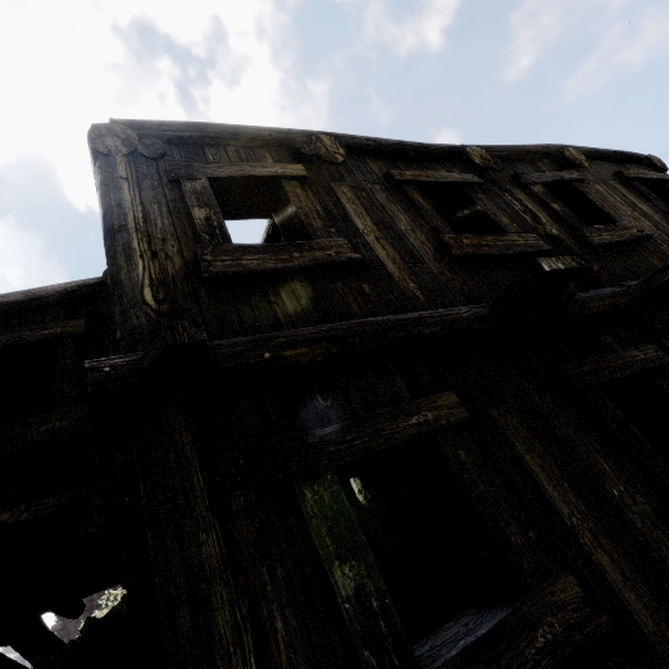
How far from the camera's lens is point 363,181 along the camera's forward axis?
14.8 ft

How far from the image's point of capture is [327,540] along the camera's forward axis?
190 cm

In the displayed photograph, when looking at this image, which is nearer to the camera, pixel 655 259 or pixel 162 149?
pixel 162 149

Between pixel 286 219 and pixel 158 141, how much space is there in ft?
4.42

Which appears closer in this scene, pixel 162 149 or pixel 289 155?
pixel 162 149

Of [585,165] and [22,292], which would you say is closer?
[22,292]

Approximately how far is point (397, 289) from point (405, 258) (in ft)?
1.55

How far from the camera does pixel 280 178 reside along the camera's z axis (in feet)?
12.8

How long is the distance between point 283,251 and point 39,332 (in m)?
3.34

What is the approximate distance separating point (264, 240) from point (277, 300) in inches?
109

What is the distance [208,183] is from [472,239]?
8.41 ft

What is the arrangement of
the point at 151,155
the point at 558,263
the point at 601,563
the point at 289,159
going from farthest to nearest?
1. the point at 289,159
2. the point at 151,155
3. the point at 558,263
4. the point at 601,563

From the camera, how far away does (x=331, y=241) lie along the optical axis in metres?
3.49

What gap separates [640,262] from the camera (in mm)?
5197

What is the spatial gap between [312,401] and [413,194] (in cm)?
304

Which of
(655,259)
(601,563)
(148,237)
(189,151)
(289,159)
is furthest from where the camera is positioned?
(655,259)

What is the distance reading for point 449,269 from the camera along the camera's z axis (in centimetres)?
388

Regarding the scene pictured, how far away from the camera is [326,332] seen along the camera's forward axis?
104 inches

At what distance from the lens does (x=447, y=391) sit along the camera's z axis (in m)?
2.74

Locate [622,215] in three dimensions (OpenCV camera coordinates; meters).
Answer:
(3.91, -1.61, 5.97)

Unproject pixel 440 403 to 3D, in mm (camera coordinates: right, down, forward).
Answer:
(664, 440, 2654)

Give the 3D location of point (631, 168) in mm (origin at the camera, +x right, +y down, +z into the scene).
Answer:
(5003, -2805, 7450)

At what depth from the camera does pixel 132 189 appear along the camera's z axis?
125 inches
